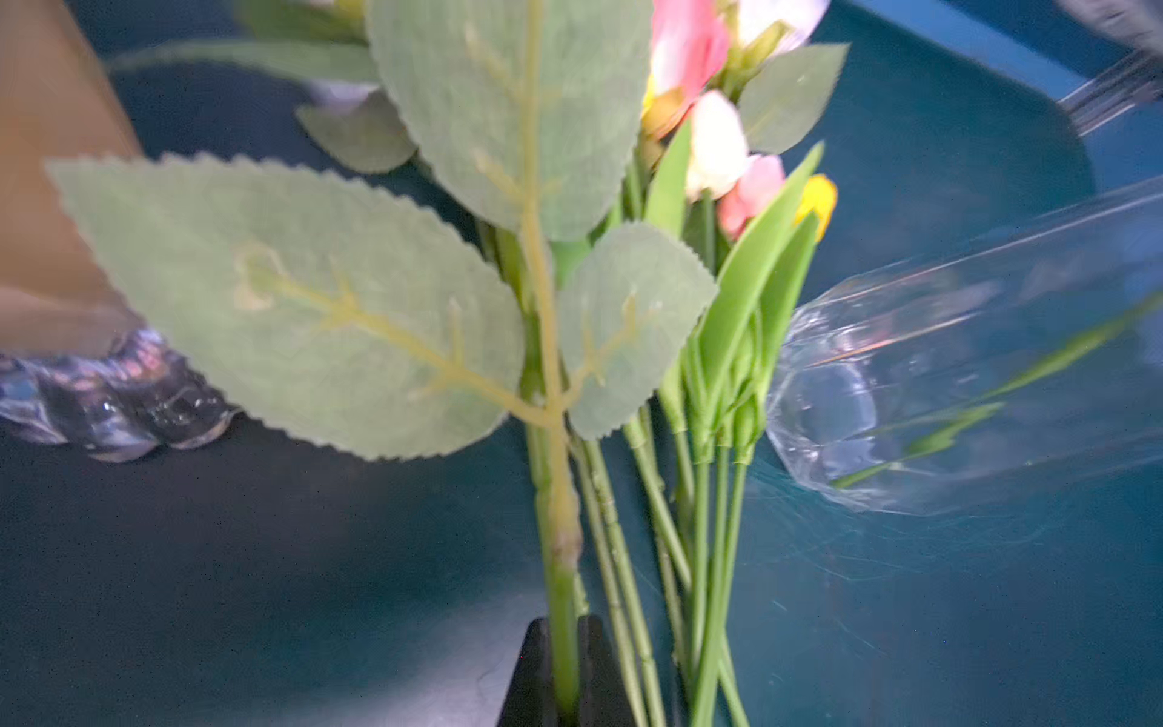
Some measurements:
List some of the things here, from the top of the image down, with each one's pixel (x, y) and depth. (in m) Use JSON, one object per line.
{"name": "artificial tulip", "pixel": [719, 158], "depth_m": 0.180}
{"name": "artificial tulip", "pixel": [764, 177], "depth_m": 0.194}

